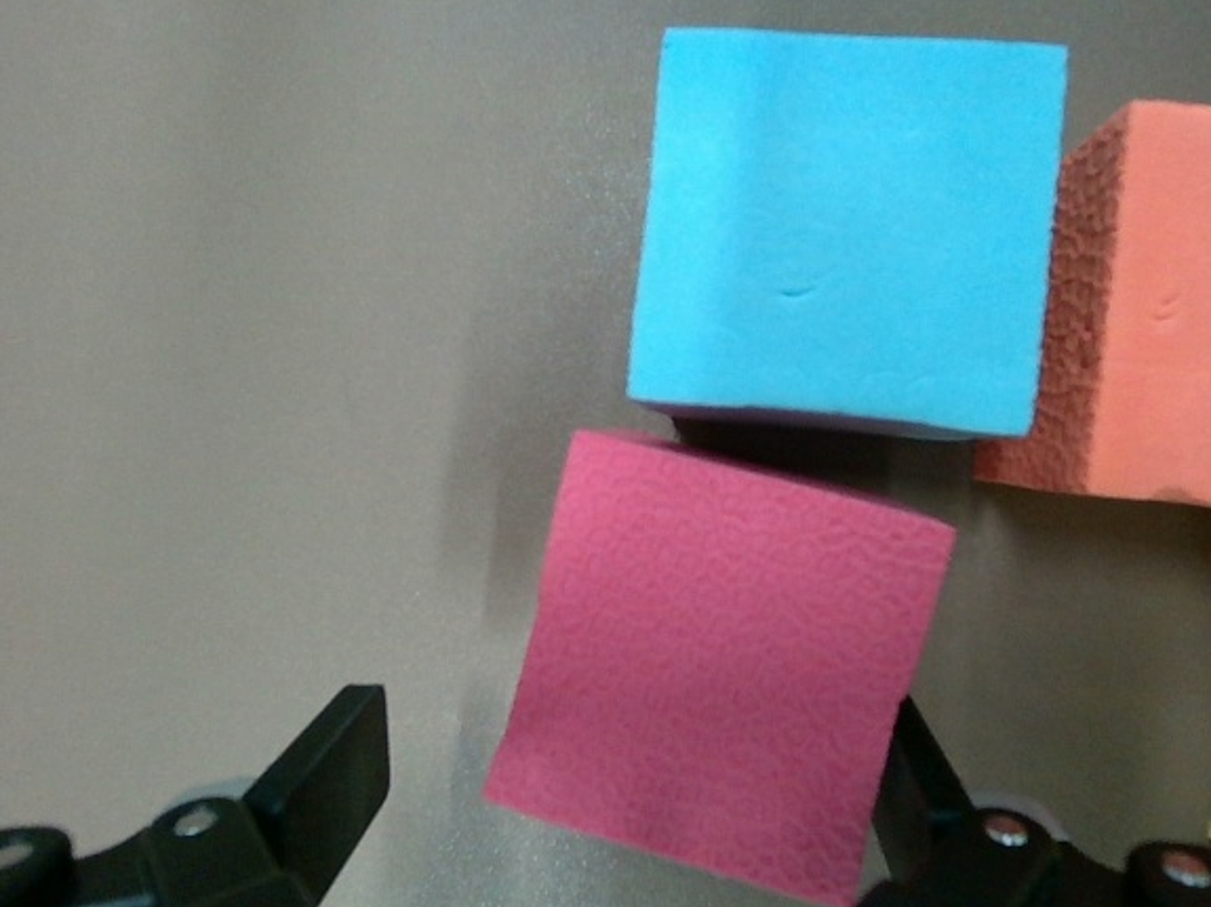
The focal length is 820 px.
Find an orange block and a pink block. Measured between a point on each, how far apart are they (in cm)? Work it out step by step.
Orange block: at (1195, 337), depth ~ 11.7 cm
Pink block: at (731, 626), depth ~ 12.2 cm
Gap across the image ~ 7.9 cm
Depth gap = 12.2 - 11.7 = 0.5 cm
Straight-line distance = sqrt(gap across the image**2 + depth gap**2) = sqrt(7.9**2 + 0.5**2) = 7.9 cm
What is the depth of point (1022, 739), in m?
0.176
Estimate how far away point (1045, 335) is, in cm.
14.2
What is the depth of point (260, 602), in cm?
19.2
